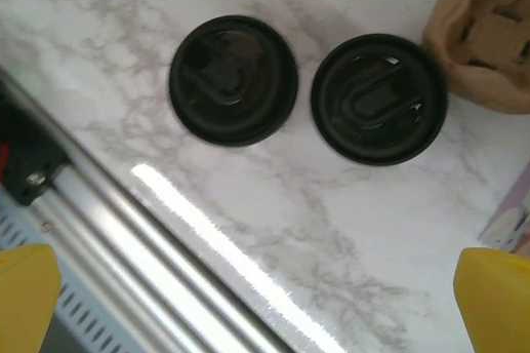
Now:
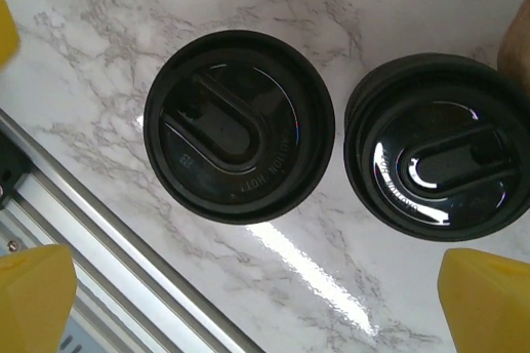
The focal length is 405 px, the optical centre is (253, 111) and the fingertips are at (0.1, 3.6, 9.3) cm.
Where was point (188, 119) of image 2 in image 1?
[198, 69]
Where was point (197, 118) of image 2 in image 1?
[205, 67]
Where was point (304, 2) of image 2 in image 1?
[285, 22]
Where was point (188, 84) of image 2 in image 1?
[199, 45]
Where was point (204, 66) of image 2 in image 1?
[209, 32]
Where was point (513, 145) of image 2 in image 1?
[416, 78]
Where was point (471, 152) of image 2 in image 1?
[390, 88]
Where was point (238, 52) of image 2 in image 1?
[232, 25]
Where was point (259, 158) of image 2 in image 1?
[244, 92]
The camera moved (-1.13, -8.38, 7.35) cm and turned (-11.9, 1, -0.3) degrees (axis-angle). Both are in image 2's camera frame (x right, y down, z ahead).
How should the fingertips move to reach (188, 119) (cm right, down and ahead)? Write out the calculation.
In image 1: (198, 69)
Lens distortion: small
Without the rotation = (198, 69) rotated by (11.9, -1, 0.3) degrees = (189, -20)
Parallax in y = -20 - 119 = -139 px
Pixels from centre = -20 - 111 = -131 px
Depth = (focal length × move down - pixels from centre × move ahead) / parallax = (405 × (-8.38) - (-131) × 7.35) / (-139) = (-3393.9 - (-962.85)) / (-139) = -2431.05 / (-139) = 17.5 cm
Right of the camera = (x - centre x) × depth / focal length = (188 - 253) × 17.5 / 405 = -2.8 cm
Down from the camera = (y - centre y) × depth / focal length = (119 - 111) × 17.5 / 405 = 0.3 cm
Offset = (right, down, depth) - fingertips = (-2.8, 0.3, 17.5) - (0.1, 3.6, 9.3) = (-2.9, -3.3, 8.2) cm
Between the fingers? no
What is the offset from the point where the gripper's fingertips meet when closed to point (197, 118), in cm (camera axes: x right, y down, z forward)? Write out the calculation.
In image 1: (205, 67)
Lens distortion: small
Without the rotation = (205, 67) rotated by (11.9, -1, 0.3) degrees = (196, -22)
Parallax in y = -22 - 118 = -140 px
Pixels from centre = -22 - 111 = -133 px
Depth = (focal length × move down - pixels from centre × move ahead) / parallax = (405 × (-8.38) - (-133) × 7.35) / (-140) = (-3393.9 - (-977.55)) / (-140) = -2416.35 / (-140) = 17.3 cm
Right of the camera = (x - centre x) × depth / focal length = (197 - 253) × 17.3 / 405 = -2.4 cm
Down from the camera = (y - centre y) × depth / focal length = (118 - 111) × 17.3 / 405 = 0.3 cm
Offset = (right, down, depth) - fingertips = (-2.4, 0.3, 17.3) - (0.1, 3.6, 9.3) = (-2.5, -3.3, 8.0) cm
Between the fingers? no
